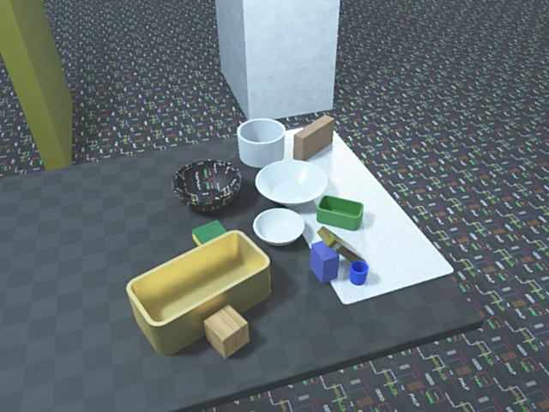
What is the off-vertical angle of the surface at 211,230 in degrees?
90 deg
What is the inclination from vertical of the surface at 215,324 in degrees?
89 deg
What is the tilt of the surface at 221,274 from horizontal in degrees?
1 deg
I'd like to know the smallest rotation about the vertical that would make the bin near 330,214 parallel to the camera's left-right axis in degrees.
21 deg
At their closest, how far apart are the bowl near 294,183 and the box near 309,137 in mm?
49 mm
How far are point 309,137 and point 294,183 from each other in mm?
133 mm
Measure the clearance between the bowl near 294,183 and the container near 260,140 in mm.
43 mm
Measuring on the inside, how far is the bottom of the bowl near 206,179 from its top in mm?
58 mm
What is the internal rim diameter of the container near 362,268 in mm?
30 mm
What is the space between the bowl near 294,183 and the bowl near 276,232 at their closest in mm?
14 mm
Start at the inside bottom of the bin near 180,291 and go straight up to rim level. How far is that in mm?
79 mm
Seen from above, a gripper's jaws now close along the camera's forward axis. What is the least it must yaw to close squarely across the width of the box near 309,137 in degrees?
48 deg
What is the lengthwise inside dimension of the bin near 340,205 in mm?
92 mm
